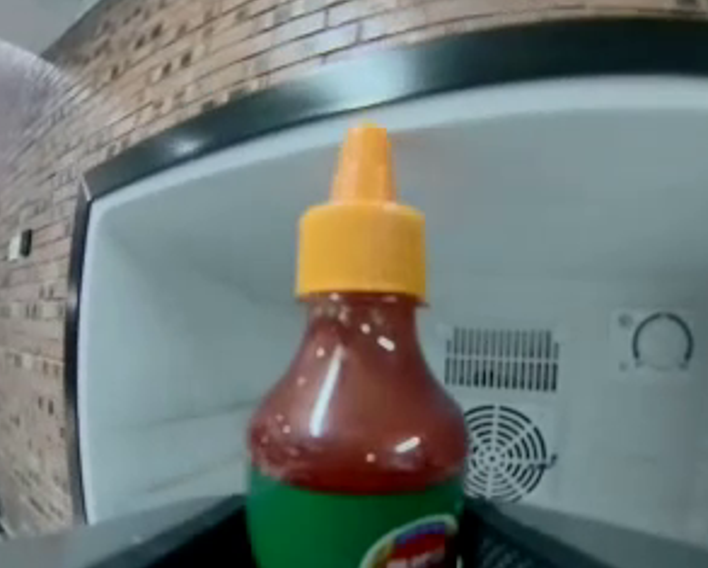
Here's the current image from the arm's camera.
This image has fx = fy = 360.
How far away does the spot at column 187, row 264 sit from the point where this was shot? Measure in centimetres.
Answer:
21.6
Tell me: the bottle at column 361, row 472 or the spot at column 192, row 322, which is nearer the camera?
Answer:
bottle at column 361, row 472
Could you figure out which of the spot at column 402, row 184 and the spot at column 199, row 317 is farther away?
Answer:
spot at column 199, row 317
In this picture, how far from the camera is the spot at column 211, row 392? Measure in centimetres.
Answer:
22.8
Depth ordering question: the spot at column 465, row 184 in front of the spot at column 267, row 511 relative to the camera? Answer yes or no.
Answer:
no
